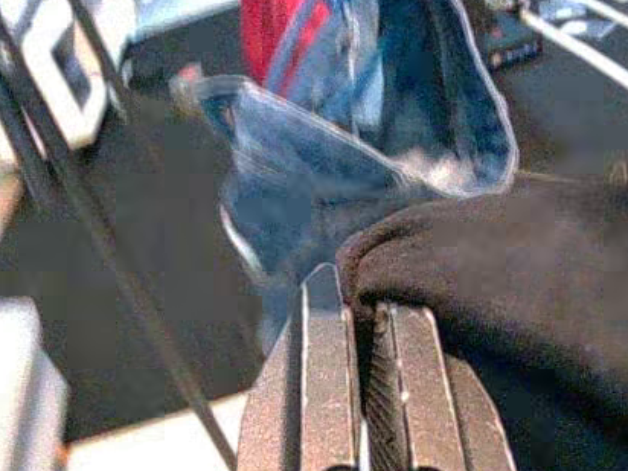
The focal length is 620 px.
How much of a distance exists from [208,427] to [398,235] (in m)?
0.576

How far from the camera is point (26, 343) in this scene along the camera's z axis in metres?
0.907

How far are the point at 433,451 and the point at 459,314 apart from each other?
2.6cm

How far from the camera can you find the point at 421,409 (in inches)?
2.80

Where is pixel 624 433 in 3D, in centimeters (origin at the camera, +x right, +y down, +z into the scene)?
(4.8, 3.0, 9.6)

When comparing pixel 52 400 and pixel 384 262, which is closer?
pixel 384 262

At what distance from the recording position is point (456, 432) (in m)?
0.069

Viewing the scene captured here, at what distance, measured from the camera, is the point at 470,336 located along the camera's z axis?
9.0 cm

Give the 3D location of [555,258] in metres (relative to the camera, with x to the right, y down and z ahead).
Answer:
(0.040, 0.004, 0.102)

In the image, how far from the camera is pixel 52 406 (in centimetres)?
97.0

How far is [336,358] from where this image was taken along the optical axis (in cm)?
7.9

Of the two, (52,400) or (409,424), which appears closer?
(409,424)

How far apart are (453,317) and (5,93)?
1.437 ft

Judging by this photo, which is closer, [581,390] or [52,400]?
[581,390]

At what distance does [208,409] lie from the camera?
0.620 metres

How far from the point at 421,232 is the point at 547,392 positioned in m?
0.032

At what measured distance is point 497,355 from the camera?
3.67 inches

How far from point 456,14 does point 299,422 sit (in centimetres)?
36.5

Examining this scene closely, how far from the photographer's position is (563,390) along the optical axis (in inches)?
3.77

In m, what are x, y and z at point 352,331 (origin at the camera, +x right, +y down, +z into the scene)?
(0.005, 0.013, 0.084)
